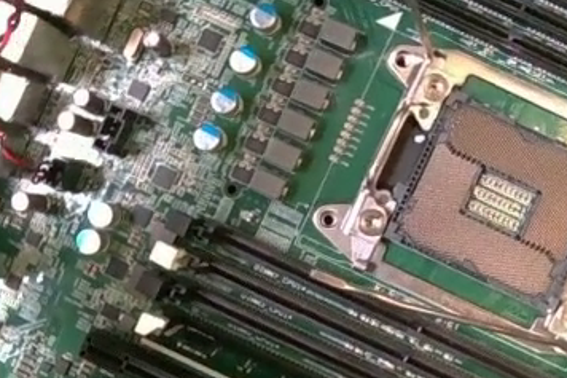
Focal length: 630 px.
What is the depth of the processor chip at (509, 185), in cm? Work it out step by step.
True size ≈ 4.9 cm
Endpoints: (469, 273), (534, 131)
Size in pixels = sqrt((534 - 469)^2 + (273 - 131)^2) = 156 px
Distance = focal length * true size / size in pixels = 630 * 4.9 / 156 = 19.8 cm
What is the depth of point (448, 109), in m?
0.20
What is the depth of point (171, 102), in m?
0.20
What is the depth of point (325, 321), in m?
0.20
